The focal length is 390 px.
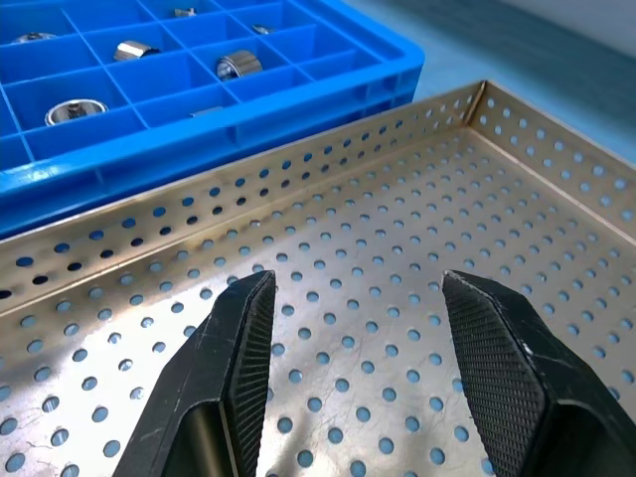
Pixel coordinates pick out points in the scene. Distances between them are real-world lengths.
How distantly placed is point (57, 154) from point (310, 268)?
0.157 meters

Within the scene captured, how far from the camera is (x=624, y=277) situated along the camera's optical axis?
8.99 inches

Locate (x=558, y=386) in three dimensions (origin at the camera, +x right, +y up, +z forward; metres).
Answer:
(0.038, -0.022, 0.060)

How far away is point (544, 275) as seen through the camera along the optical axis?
0.225m

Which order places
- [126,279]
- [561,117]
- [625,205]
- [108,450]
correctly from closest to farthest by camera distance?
[108,450] → [126,279] → [625,205] → [561,117]

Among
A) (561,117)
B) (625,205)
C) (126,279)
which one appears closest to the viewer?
(126,279)

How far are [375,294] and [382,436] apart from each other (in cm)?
7.0

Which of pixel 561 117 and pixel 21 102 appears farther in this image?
pixel 561 117

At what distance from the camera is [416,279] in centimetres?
21.5

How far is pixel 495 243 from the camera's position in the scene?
237 mm

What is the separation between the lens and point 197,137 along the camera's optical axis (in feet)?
0.626

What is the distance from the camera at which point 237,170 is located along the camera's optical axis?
0.206 m

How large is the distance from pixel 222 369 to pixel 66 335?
0.506 ft

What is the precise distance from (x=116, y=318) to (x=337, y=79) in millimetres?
180

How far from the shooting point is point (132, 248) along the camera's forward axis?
0.663 feet

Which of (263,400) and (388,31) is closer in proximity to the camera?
(263,400)

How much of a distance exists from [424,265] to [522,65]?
299 millimetres

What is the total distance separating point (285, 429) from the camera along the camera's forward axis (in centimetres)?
16.1

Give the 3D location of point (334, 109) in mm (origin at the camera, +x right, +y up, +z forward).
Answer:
(13, 82, 241)

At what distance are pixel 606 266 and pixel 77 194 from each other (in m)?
0.293

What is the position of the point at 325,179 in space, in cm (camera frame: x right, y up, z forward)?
(0.8, 4.2, 25.8)

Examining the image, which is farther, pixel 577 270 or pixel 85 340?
pixel 577 270

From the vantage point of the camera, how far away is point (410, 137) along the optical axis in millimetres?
285
